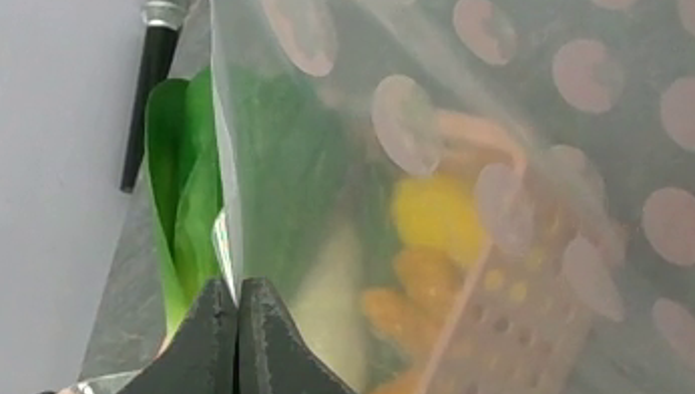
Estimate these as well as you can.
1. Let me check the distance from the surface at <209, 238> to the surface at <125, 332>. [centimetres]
36.4
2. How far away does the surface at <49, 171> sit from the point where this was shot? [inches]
34.2
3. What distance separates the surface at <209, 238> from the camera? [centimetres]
40.9
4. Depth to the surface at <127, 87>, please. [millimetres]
939
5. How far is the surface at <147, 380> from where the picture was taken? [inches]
3.8
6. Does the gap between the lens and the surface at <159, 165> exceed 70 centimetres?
no
